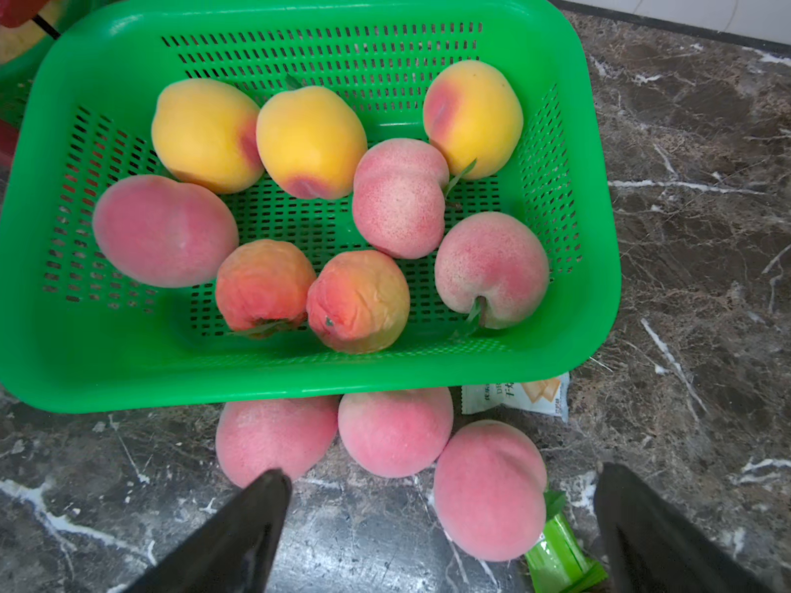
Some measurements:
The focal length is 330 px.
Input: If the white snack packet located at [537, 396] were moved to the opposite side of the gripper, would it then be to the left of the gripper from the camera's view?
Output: Yes.
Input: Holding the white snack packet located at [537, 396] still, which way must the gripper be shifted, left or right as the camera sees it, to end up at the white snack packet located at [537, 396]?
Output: Right.
